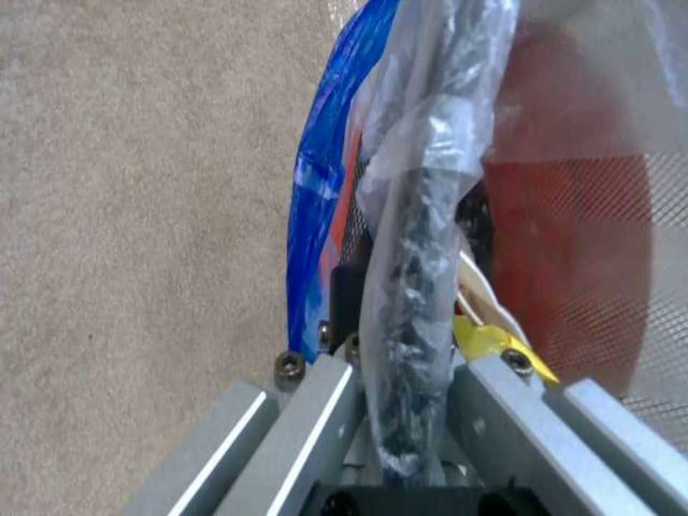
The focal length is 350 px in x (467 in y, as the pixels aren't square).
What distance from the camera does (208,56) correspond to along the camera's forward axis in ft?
1.23

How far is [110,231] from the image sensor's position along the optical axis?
33.4 centimetres

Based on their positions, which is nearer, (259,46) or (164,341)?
(164,341)

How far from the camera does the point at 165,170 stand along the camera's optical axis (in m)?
0.35

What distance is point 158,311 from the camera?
34.6cm

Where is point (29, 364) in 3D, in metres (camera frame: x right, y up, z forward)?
(-0.277, -0.071, 0.307)

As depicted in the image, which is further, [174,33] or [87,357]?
[174,33]

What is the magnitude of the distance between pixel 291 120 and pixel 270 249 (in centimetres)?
11.6

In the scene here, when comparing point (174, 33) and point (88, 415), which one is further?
point (174, 33)

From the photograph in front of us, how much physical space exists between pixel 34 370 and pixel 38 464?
62 mm

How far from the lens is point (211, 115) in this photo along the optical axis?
0.37 meters

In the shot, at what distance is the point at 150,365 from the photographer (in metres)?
0.34

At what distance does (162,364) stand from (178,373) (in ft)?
0.06

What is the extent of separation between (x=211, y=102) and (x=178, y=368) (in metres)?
0.21

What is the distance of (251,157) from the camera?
1.271 feet

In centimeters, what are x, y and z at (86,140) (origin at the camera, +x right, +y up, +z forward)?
(-24.5, 8.5, 33.0)

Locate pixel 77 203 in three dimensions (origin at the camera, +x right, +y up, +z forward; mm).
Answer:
(-249, 38, 326)

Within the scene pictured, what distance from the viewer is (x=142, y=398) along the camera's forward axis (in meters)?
0.34

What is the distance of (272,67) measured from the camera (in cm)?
40.1

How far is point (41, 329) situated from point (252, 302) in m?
0.19

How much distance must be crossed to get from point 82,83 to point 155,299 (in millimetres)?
170
